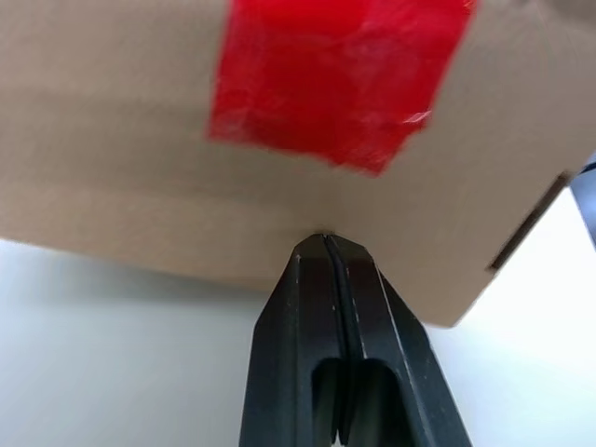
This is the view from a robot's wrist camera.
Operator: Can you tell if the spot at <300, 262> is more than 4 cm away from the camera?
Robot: Yes.
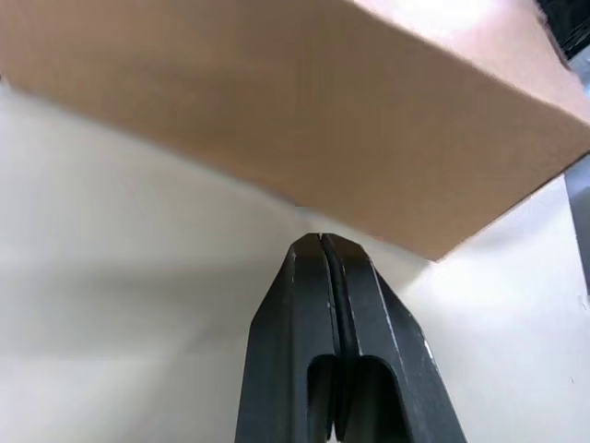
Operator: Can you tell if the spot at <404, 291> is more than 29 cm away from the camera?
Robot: No.
